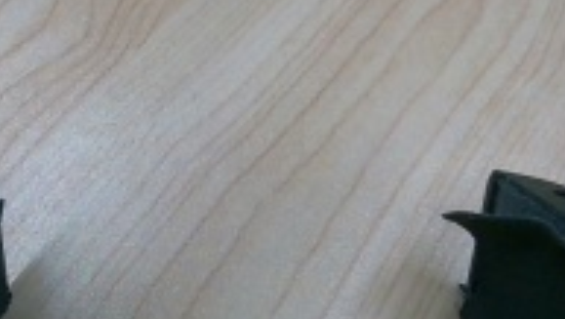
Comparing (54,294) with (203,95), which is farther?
(203,95)

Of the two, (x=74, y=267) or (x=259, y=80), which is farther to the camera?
(x=259, y=80)

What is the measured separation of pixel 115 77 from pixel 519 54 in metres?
0.080

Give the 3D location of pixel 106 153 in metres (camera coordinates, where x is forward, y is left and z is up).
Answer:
(0.113, 0.032, 0.001)

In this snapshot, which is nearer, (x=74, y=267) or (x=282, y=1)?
(x=74, y=267)

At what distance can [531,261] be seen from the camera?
0.078 metres

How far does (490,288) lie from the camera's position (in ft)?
0.284

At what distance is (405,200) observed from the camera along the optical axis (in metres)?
0.116

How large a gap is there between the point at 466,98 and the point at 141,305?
0.073m

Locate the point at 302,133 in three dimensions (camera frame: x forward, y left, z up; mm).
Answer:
(120, -3, 5)

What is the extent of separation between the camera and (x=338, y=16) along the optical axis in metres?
0.135

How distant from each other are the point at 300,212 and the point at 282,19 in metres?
0.043

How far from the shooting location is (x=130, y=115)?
0.117m

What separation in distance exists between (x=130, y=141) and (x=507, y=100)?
72mm

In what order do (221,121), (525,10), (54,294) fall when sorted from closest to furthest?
(54,294) < (221,121) < (525,10)

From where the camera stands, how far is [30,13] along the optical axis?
126 mm

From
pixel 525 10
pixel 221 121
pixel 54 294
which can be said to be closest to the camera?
pixel 54 294

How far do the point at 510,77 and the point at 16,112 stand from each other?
0.095 m

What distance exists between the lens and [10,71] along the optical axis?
11.9 centimetres

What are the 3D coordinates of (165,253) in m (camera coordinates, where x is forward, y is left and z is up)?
(0.105, 0.020, -0.016)

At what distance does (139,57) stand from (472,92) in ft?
0.212

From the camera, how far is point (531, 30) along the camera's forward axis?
13.9 cm

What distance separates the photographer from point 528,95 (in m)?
0.131
